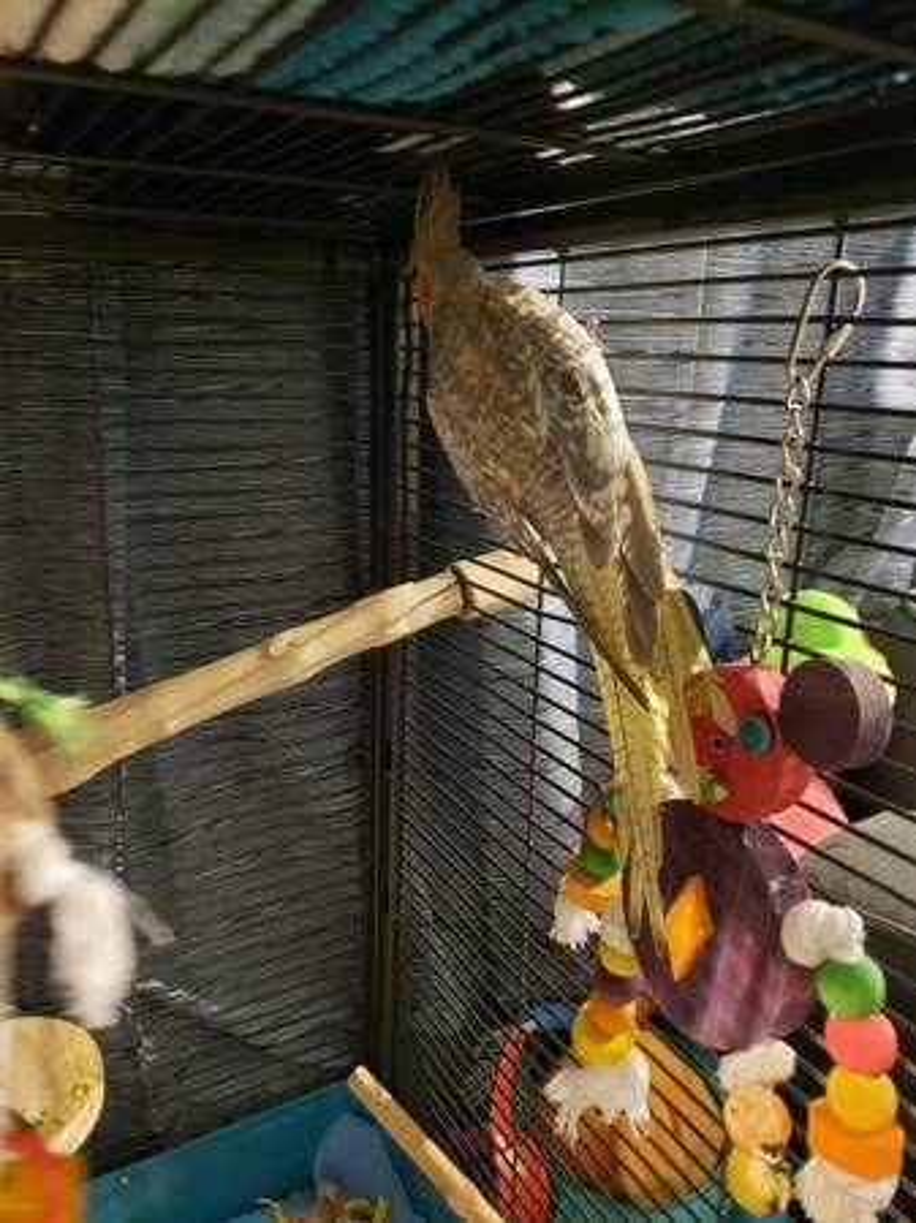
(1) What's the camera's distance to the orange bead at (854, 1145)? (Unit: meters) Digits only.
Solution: 0.412
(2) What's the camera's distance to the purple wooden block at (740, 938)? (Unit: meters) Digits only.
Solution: 0.438
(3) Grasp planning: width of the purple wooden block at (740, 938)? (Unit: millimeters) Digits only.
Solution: 68
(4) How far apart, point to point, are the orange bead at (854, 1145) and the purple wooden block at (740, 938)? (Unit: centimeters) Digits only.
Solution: 6.4
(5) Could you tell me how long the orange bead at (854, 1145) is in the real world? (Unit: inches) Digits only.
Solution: 1.1
